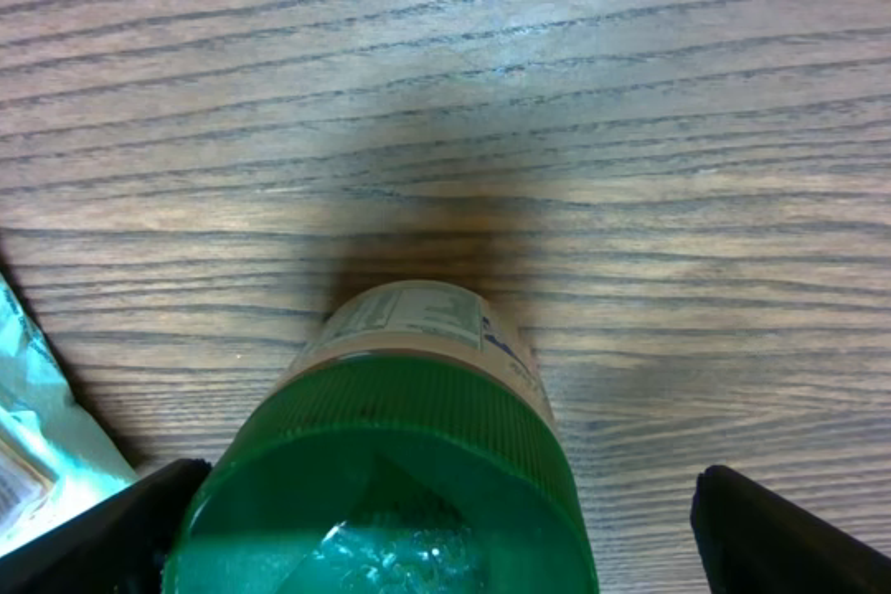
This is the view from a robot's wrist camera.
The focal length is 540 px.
Break down the path from the hand to the pale printed label at x=423, y=315 into its three gripper-frame parts. Use inches. Round it. Leave out the unit. Count right and up and forward as positive.
0, 1, 1

